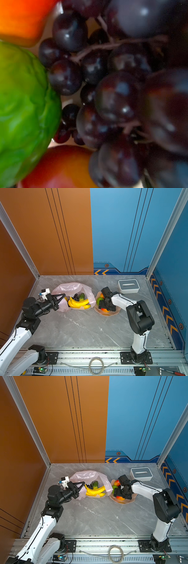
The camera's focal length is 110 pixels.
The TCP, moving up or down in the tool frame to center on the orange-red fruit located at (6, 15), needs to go 9.3 cm up.
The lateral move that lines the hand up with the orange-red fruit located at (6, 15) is 3.2 cm to the left.
